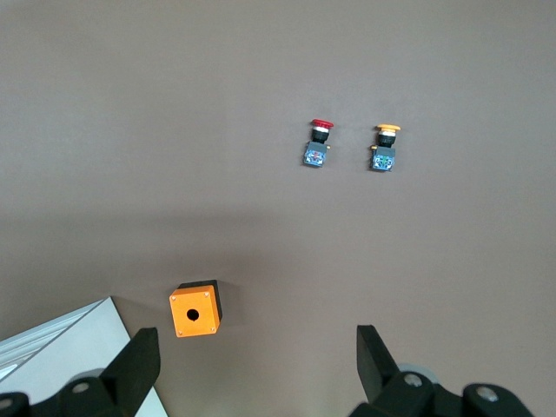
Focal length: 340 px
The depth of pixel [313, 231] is 61.7 cm.
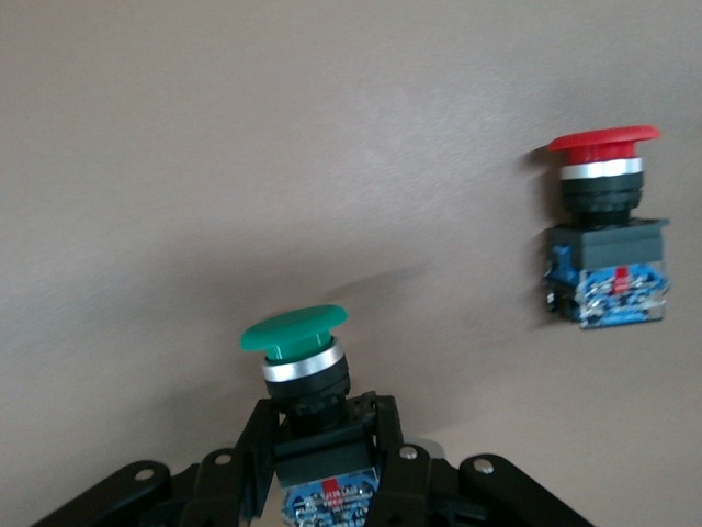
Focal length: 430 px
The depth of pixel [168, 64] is 16.9 cm.
